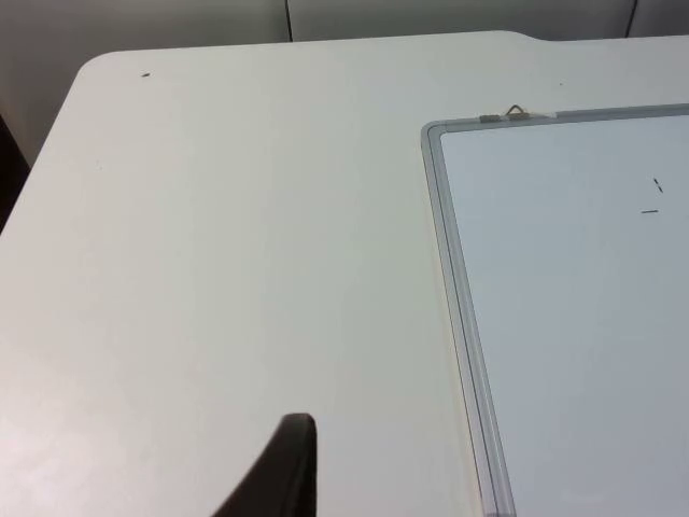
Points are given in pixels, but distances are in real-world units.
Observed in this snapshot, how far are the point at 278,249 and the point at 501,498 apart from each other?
0.842 ft

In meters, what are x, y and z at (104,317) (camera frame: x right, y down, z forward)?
(-0.181, 0.035, 0.497)

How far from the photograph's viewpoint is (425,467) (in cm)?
40.5

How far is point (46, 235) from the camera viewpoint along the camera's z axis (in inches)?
22.10

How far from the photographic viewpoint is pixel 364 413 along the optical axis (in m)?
0.432

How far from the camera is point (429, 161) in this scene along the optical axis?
596 millimetres

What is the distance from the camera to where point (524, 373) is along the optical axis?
443 millimetres

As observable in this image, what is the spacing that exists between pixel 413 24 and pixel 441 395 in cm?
52.7

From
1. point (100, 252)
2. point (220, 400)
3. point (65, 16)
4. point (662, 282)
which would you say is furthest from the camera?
point (65, 16)

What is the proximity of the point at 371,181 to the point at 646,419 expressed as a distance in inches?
11.54

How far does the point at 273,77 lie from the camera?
71.0cm

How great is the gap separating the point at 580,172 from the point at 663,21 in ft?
1.115

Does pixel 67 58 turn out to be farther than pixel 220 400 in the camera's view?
Yes

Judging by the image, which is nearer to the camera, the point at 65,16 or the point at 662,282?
the point at 662,282

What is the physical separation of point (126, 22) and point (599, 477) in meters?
0.725

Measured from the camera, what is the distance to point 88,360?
1.544 ft

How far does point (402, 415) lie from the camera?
429 mm

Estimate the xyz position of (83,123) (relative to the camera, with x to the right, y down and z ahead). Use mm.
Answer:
(-266, -149, 671)

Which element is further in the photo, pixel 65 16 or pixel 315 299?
pixel 65 16

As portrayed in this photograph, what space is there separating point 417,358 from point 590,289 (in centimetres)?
14.0

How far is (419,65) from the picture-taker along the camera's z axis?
71.0 centimetres

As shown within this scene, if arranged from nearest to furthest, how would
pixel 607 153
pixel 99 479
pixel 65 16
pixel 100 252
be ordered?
pixel 99 479 < pixel 100 252 < pixel 607 153 < pixel 65 16

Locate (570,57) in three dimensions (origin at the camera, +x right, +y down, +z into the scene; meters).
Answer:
(0.236, -0.225, 0.704)
